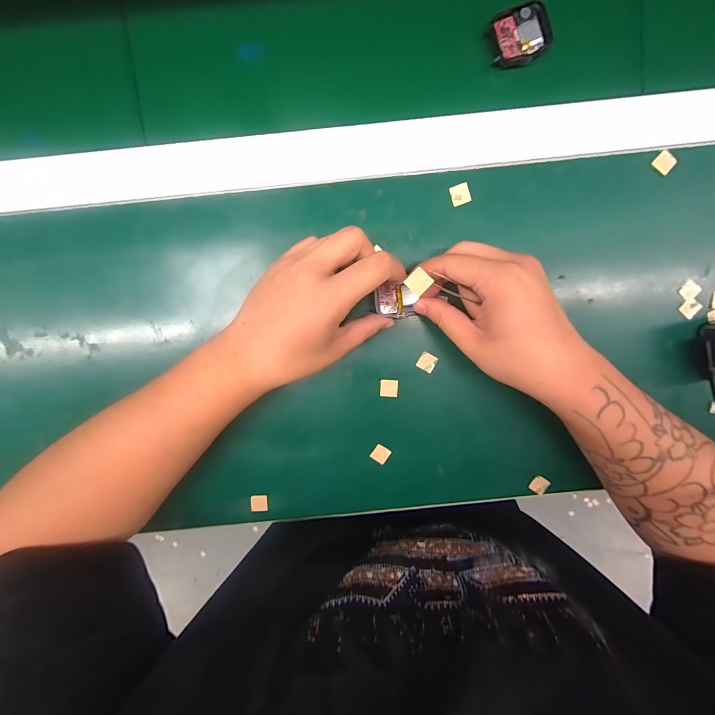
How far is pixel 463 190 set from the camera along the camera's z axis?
0.269 meters

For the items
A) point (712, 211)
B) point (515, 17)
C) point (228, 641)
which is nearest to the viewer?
point (228, 641)

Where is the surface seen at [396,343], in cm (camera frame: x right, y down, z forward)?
(3.4, -1.3, 28.7)

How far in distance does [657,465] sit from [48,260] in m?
0.502

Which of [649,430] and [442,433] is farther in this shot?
[442,433]

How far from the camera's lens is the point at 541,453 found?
0.994ft

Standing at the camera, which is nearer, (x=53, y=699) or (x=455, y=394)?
(x=53, y=699)

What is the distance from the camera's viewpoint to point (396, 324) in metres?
0.281

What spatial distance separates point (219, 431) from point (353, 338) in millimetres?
131

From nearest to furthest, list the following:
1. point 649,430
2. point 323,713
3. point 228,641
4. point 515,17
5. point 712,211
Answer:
point 323,713
point 228,641
point 649,430
point 515,17
point 712,211

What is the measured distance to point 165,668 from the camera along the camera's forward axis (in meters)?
0.176

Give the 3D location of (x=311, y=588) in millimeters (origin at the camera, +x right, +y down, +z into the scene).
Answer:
(-32, 160, 225)

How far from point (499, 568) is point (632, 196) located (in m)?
0.322

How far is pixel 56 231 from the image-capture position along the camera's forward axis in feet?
0.864

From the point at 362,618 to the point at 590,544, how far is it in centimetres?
36.7

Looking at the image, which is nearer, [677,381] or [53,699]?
[53,699]

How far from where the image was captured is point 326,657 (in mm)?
178

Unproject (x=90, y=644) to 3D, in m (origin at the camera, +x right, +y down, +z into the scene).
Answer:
(-0.154, 0.166, 0.187)

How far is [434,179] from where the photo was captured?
26.7cm

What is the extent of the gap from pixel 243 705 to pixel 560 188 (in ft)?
1.329

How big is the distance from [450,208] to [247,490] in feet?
1.021

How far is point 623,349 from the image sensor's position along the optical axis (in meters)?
0.294

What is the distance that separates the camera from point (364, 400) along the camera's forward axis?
29.5cm
